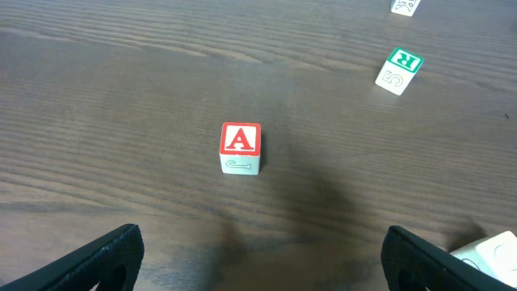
Input: Would 'it's to the left of the cube at (489, 254)' be a correct hint for locating the block at (239, 149) in this photo? Format: JSON
Output: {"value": "yes"}
Input: Sweeping a ruler's edge top-to-bottom across the picture, which object does it meet first, the cube at (489, 254) or the block at (239, 149)? Format: JSON
Output: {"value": "the block"}
Input: Which word wrongly describes where the block at (239, 149) is relative to the cube at (489, 254), left or right? Format: JSON
Output: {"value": "right"}
